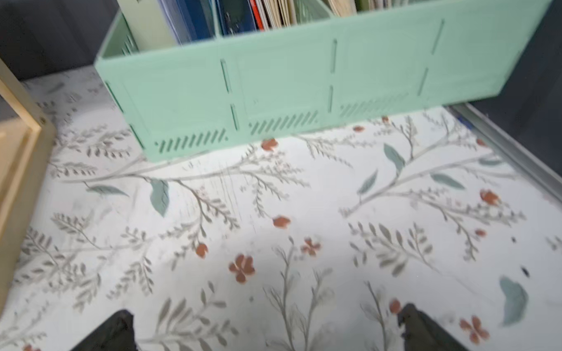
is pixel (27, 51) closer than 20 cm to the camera no
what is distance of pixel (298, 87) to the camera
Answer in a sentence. From the viewpoint of this photo, pixel (298, 87) is 22.7 cm away.
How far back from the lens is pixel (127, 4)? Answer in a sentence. The distance between the lens and pixel (127, 4) is 22.9 cm.
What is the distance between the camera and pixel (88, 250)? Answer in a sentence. Pixel (88, 250) is at a depth of 19.4 cm.
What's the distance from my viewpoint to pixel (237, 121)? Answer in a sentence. Seen from the camera, pixel (237, 121) lies at a depth of 23.7 cm.
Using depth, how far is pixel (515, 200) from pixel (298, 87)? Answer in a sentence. Measured point to point, pixel (515, 200) and pixel (298, 87) are 17.6 cm apart.
